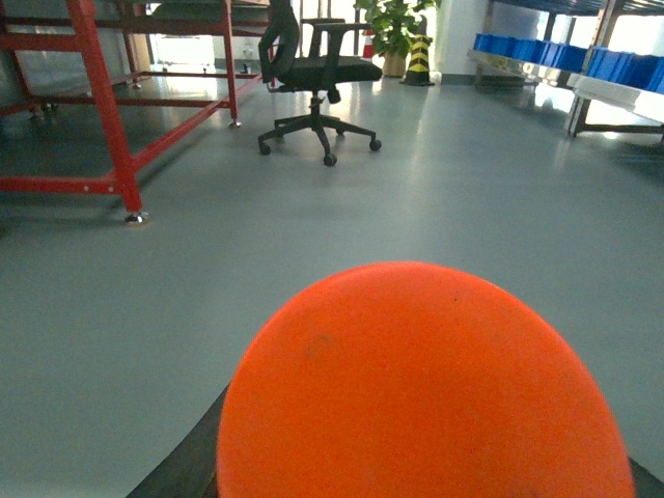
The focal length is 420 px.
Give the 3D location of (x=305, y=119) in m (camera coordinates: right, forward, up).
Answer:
(-0.174, 2.178, 0.736)

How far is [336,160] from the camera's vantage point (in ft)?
6.920

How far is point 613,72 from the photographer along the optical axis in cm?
208.3

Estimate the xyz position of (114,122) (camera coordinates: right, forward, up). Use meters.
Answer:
(-0.688, 1.282, 0.425)

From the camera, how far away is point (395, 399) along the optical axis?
70 mm

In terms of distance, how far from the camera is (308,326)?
3.11 inches

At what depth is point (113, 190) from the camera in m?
1.398

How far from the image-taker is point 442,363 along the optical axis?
2.81 inches

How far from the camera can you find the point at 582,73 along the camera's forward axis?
7.677 feet

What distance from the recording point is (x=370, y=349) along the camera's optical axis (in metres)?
0.074

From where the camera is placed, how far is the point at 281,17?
1783mm

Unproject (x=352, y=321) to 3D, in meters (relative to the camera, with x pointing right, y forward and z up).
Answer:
(0.002, 0.077, -0.011)

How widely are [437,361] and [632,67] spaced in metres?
2.537
